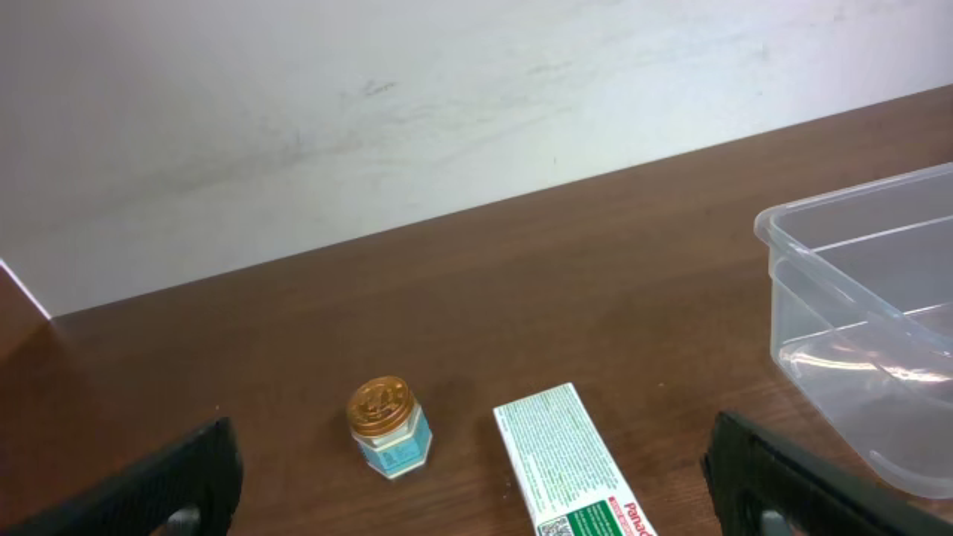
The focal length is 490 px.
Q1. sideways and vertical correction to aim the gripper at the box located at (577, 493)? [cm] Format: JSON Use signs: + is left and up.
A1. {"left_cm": -4.8, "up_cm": -12.3}

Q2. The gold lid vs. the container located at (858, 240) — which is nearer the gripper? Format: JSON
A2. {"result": "gold lid"}

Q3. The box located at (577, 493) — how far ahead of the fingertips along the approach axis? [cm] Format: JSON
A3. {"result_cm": 8.7}

